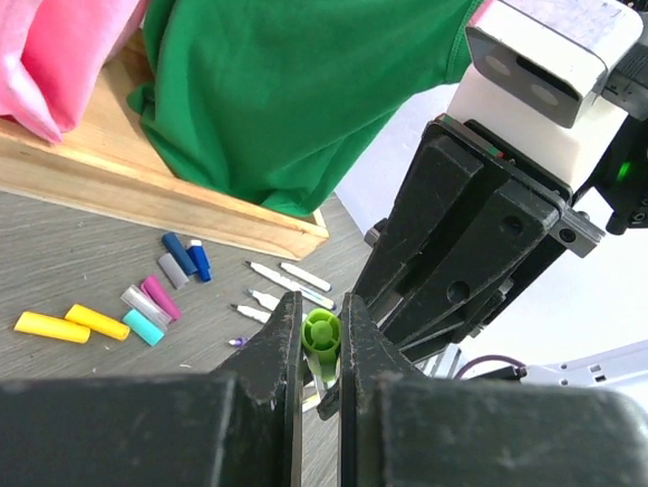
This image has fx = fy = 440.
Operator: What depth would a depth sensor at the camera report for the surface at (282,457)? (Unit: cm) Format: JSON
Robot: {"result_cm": 6.4}
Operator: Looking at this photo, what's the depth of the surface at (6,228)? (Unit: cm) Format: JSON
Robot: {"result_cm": 29.2}
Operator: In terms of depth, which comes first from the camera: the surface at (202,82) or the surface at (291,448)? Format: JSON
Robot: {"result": "surface at (291,448)"}
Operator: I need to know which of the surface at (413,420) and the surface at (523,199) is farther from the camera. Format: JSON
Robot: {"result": "surface at (523,199)"}
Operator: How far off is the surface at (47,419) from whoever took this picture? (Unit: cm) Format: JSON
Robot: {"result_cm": 3.2}
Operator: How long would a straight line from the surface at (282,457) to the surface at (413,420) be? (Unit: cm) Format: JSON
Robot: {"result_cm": 3.6}
